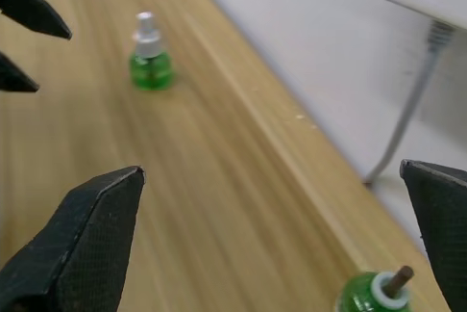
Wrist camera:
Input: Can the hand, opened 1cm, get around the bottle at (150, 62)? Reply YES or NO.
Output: NO.
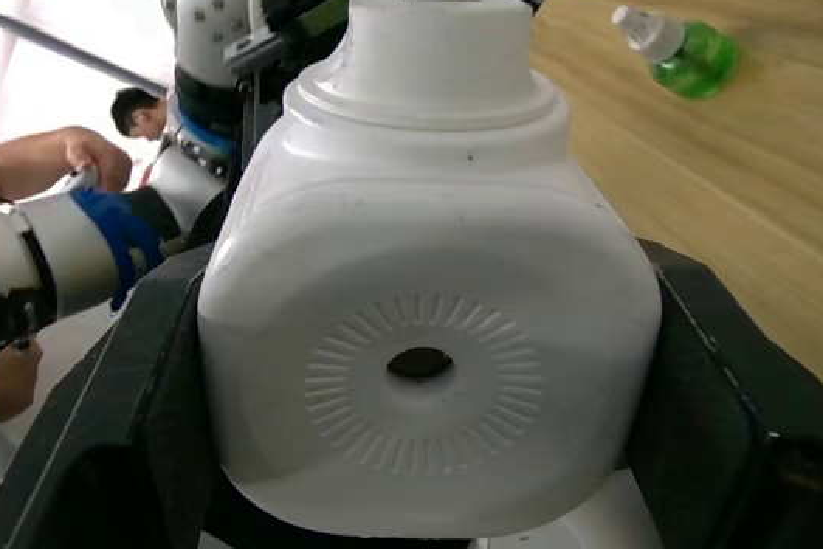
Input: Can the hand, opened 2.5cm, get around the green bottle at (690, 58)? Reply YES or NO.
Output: NO.
